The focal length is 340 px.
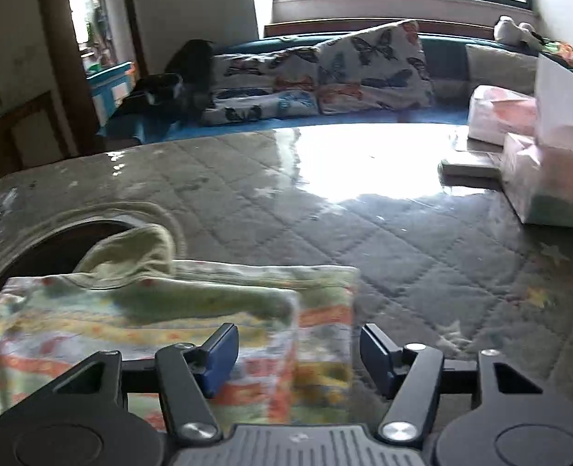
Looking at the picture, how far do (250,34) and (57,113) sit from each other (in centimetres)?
169.3

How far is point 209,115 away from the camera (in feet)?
5.42

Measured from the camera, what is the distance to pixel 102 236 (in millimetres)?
325

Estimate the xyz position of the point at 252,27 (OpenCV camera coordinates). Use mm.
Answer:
(-212, -1219, 1779)

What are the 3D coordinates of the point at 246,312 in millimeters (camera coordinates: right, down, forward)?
(-23, 45, 191)

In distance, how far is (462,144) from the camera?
1.277 ft

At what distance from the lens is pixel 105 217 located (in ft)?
1.15

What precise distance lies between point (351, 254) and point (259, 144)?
10.20 inches

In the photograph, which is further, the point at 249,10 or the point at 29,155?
the point at 29,155

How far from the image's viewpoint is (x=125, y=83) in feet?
10.43

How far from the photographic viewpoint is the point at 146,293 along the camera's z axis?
210 mm

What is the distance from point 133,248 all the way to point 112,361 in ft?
0.64

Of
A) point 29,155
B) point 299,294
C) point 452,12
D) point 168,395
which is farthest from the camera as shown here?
point 29,155

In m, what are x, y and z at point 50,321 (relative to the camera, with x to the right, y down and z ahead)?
(-0.170, 0.061, 0.198)

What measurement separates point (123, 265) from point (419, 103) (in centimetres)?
168.5

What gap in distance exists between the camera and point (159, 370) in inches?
3.14

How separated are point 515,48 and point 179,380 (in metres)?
2.21

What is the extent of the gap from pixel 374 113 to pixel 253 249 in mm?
1470

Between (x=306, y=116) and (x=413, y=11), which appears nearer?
(x=306, y=116)

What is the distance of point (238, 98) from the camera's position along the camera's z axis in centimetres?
168.3

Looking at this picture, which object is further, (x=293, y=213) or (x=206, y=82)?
(x=206, y=82)

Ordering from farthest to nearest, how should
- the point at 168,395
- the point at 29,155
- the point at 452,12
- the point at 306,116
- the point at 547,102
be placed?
the point at 29,155 → the point at 452,12 → the point at 306,116 → the point at 547,102 → the point at 168,395

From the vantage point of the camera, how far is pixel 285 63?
164.8 centimetres
